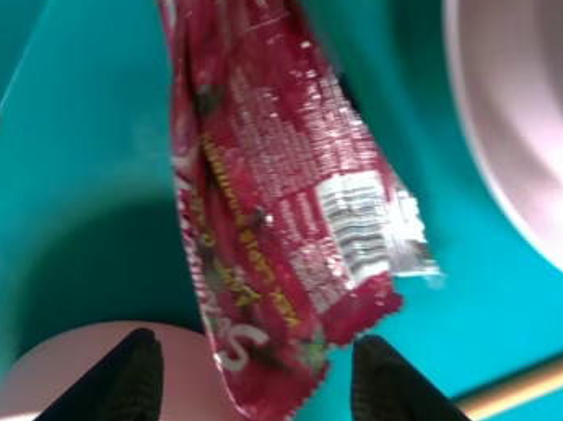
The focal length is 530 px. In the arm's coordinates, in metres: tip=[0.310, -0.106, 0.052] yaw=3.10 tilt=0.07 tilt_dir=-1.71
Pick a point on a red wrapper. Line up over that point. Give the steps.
Red wrapper: at (283, 176)
Where the gripper would land: (254, 272)
Error right in the picture ≈ 0.006 m
Error up in the picture ≈ 0.020 m
Picture right, in the arm's axes = (cos(yaw), sin(yaw)) = (cos(3.10), sin(3.10)) = (-0.999, 0.042)
Picture up, in the arm's axes = (-sin(yaw), cos(yaw)) = (-0.042, -0.999)
Move = error right × picture right + error up × picture up = 0.006 × (-0.999, 0.042) + 0.020 × (-0.042, -0.999) = (-0.007, -0.020) m
New position = tip + move = (0.310, -0.106) + (-0.007, -0.020) = (0.303, -0.126) m
Distance to move = √((-0.007)² + (-0.020)²) = 0.021 m
Lined up already (within 0.02 m)? 0.021 ≥ 0.02, so no
